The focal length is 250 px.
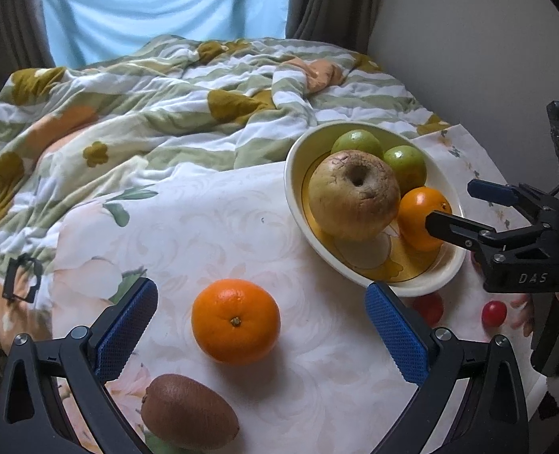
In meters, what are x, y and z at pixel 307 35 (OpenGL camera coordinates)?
(0.167, 1.004, -1.007)

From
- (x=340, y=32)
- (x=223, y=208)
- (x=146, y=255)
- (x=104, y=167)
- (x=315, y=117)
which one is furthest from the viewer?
(x=340, y=32)

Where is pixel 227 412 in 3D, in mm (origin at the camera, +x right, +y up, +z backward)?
(-29, -115, -117)

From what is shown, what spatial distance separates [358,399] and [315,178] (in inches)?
6.91

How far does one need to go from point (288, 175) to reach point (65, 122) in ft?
2.21

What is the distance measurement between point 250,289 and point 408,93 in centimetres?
94.5

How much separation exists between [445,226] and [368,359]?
0.12 metres

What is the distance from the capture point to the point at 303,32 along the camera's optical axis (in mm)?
992

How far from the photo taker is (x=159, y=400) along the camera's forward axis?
105mm

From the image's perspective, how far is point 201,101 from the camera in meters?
0.52

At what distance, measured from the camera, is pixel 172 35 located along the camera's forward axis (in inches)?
31.06

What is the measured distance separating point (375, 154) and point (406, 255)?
0.10 meters

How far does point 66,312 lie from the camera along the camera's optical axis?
0.475ft

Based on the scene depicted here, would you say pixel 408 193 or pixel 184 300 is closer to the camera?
pixel 184 300

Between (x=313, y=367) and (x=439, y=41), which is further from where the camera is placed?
(x=439, y=41)

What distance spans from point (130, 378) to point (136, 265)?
0.317 feet

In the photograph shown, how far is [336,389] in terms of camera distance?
153mm

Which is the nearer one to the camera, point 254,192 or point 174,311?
point 174,311

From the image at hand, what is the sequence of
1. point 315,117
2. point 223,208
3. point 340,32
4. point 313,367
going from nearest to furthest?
point 313,367 → point 223,208 → point 315,117 → point 340,32

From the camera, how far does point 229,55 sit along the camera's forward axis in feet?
2.45

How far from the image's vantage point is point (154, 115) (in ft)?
1.61

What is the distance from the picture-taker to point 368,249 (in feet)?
0.69

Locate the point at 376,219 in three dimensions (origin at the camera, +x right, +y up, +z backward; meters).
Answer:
(0.068, 0.005, -0.162)
